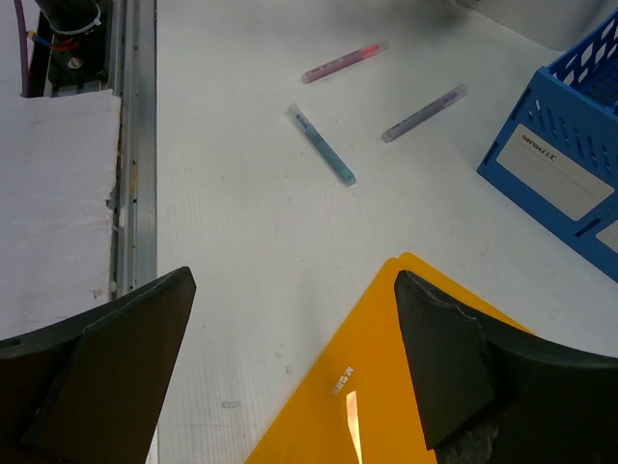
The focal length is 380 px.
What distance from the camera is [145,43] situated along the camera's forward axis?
1.676 ft

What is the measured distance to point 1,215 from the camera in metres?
0.382

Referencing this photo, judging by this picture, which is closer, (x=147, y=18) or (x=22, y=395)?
(x=22, y=395)

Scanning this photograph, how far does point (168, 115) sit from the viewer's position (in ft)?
1.429

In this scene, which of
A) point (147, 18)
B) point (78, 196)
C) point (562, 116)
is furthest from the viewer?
point (147, 18)

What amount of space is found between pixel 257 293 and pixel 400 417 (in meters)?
0.153

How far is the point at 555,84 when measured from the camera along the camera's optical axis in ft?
0.877

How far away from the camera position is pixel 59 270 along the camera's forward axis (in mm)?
350

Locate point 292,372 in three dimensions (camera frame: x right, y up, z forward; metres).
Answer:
(-0.014, -0.109, 0.306)

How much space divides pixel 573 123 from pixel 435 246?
142 mm

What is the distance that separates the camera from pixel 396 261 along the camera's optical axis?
0.344m

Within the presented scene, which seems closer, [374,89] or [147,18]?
[374,89]

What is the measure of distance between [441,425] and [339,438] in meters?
0.206

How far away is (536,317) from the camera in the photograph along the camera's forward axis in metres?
0.318

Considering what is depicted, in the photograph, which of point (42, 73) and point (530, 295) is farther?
point (42, 73)

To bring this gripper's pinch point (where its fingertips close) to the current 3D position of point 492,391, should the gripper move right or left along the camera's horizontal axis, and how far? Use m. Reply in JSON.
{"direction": "right", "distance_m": 0.042}

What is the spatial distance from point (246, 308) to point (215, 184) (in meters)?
0.138

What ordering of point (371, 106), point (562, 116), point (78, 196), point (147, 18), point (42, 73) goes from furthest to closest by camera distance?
point (147, 18) → point (42, 73) → point (371, 106) → point (78, 196) → point (562, 116)

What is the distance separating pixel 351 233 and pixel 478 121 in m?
0.200

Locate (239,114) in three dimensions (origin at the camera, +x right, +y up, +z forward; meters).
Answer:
(-0.079, 0.141, 0.432)

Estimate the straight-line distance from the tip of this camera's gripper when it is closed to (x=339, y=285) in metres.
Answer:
0.192

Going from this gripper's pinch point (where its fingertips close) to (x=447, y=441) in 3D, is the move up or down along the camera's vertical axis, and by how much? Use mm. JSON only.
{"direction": "down", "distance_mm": 36}

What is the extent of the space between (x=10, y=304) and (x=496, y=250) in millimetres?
447

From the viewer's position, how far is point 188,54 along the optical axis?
1.578 feet

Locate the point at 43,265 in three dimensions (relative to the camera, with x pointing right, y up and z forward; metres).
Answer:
(-0.251, -0.026, 0.354)

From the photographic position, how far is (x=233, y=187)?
388 mm

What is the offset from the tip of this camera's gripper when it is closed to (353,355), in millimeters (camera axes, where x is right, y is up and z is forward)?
(43, -79, 159)
